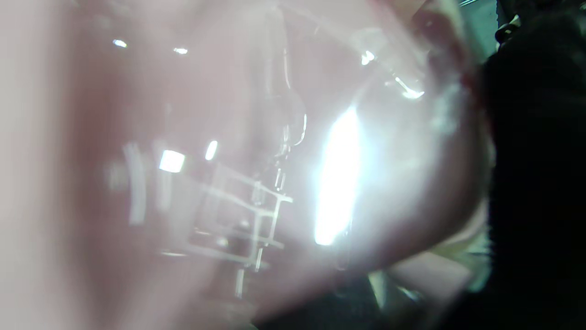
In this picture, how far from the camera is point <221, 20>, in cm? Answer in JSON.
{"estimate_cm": 9.0}
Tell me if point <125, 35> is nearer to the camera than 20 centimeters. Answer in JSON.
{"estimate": true}
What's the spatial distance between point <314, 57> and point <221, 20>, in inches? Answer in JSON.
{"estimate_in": 1.4}
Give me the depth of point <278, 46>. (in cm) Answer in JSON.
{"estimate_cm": 9.4}
